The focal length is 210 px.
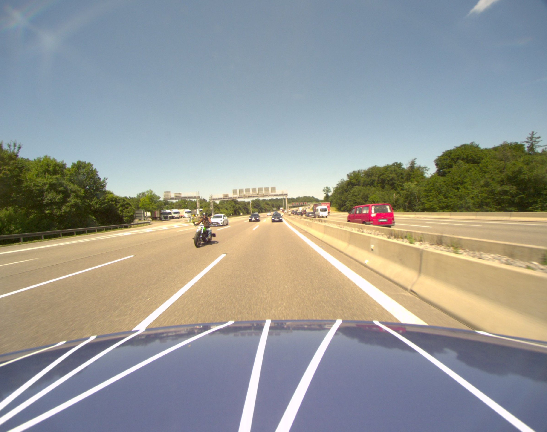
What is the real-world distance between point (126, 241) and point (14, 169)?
22.2 metres

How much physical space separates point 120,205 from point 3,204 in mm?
21445

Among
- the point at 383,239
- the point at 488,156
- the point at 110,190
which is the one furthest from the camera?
the point at 488,156

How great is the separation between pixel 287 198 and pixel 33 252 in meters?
54.3

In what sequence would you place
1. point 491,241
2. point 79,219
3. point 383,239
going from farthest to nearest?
point 79,219 > point 491,241 > point 383,239

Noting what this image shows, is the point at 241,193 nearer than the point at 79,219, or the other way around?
the point at 79,219

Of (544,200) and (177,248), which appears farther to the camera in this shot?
(544,200)

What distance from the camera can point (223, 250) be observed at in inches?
371

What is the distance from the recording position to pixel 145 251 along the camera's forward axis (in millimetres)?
9600

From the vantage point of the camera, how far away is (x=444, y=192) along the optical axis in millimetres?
66156

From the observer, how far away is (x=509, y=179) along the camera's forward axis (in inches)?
2101

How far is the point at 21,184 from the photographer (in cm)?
2119

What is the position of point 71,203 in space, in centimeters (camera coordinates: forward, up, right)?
(2703, 170, -2688)

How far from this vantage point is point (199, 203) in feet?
179

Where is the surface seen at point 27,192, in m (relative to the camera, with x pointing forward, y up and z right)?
(22.32, 2.53, -27.11)

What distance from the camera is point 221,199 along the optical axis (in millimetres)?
62235

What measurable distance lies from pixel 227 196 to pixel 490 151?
9507 cm

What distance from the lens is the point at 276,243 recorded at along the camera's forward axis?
35.7 ft

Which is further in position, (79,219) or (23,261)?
(79,219)

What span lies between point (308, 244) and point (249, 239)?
4.09m

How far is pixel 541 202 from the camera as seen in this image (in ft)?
167

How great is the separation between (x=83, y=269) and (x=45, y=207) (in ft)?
95.5

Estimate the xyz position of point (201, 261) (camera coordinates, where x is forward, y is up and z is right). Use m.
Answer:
(7.28, -1.61, -2.57)
